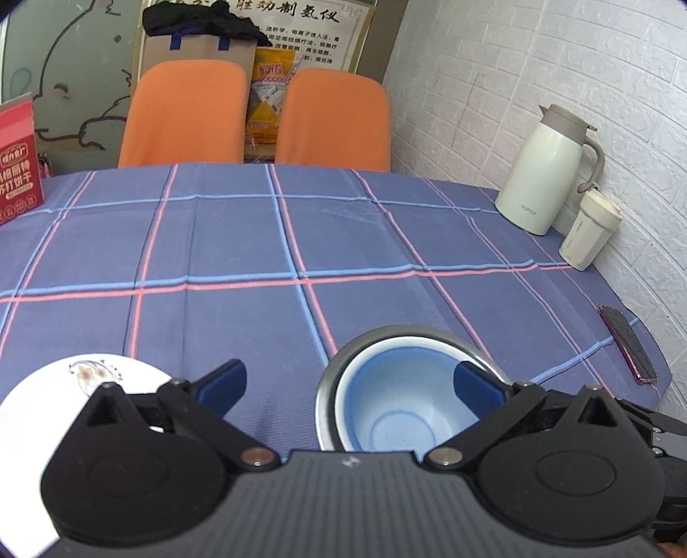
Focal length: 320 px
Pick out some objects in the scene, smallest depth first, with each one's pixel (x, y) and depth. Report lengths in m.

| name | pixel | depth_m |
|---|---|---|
| metal bowl | [336, 377] | 0.178 |
| white cup | [598, 217] | 0.426 |
| white thermos jug | [538, 183] | 0.504 |
| orange chair | [190, 110] | 0.684 |
| cardboard box | [154, 50] | 0.705 |
| orange chair | [331, 118] | 0.869 |
| yellow snack bag | [273, 69] | 1.002 |
| framed poster | [332, 34] | 1.025 |

